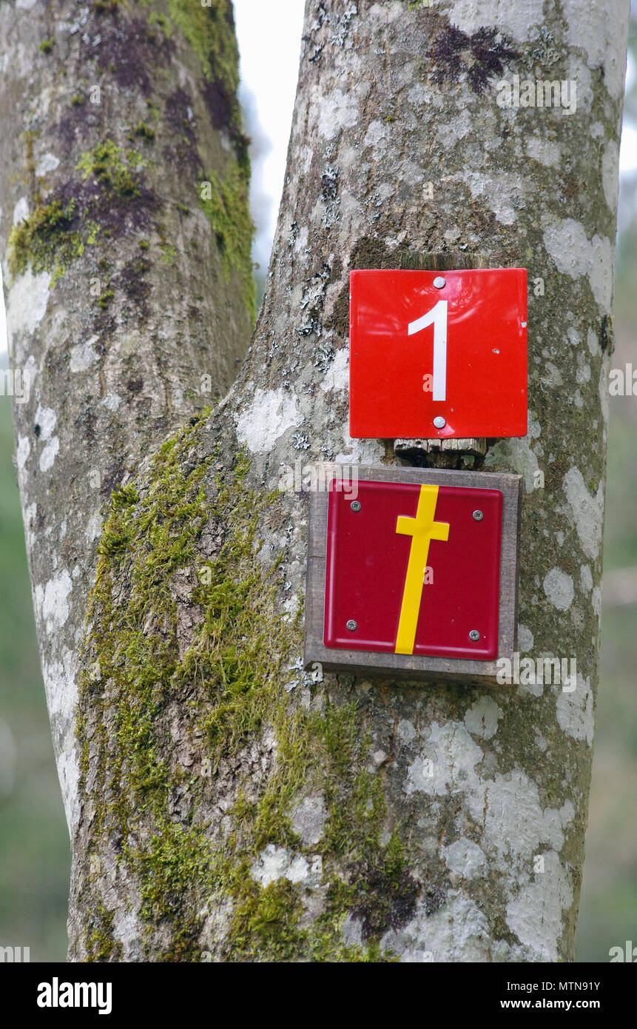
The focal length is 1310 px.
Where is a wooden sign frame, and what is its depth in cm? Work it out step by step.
Pixel: (410, 661)
Edge pixels: (308, 669), (520, 475)
Apparent size = √((520 - 308)² + (669 - 475)²) = 287 px
True size ≈ 16.3 cm
Distance = focal length × true size / apparent size = 1310 × 16.3 / 287 = 74.4 cm
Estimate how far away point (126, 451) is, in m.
0.90
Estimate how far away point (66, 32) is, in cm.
101.9
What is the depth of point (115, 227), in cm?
97.7
